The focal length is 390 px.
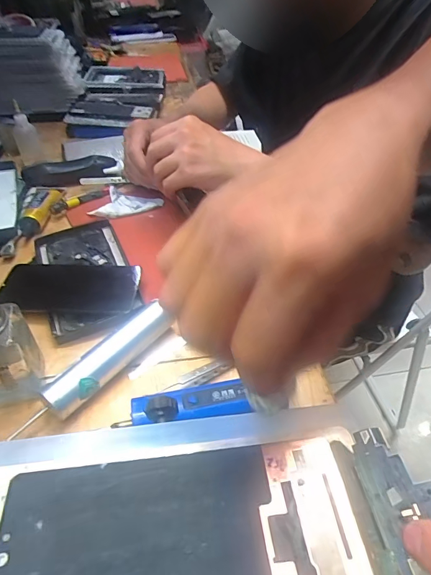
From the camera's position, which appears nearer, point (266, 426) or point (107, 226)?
point (266, 426)

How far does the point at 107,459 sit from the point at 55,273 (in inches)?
12.16

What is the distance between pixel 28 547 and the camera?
162 mm

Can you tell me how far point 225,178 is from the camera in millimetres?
461

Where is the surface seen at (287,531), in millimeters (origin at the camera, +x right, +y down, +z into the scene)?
(31, 105, 169)

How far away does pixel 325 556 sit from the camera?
6.40 inches

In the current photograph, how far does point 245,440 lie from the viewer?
199mm

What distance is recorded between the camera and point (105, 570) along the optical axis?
0.515ft

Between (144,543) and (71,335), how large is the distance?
27.6 centimetres

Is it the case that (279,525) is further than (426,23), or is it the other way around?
(426,23)

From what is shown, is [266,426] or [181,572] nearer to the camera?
[181,572]

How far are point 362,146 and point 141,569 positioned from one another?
0.20m

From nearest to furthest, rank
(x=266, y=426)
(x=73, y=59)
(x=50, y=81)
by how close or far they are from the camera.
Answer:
(x=266, y=426) → (x=50, y=81) → (x=73, y=59)

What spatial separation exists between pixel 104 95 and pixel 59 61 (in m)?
0.10

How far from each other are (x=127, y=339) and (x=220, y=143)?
0.24 metres

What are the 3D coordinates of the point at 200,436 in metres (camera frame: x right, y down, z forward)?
(-0.008, 0.076, 0.201)

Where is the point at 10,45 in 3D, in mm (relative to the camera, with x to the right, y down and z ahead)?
(-345, -409, 664)

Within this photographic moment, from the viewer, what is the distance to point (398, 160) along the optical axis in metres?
0.17

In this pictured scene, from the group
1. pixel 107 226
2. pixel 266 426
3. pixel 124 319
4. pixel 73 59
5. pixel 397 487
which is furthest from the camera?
pixel 73 59

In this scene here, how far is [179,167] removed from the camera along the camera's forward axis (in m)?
0.45

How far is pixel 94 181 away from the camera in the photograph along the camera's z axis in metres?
0.61

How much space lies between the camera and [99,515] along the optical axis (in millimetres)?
172

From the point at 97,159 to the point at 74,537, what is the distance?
563 millimetres
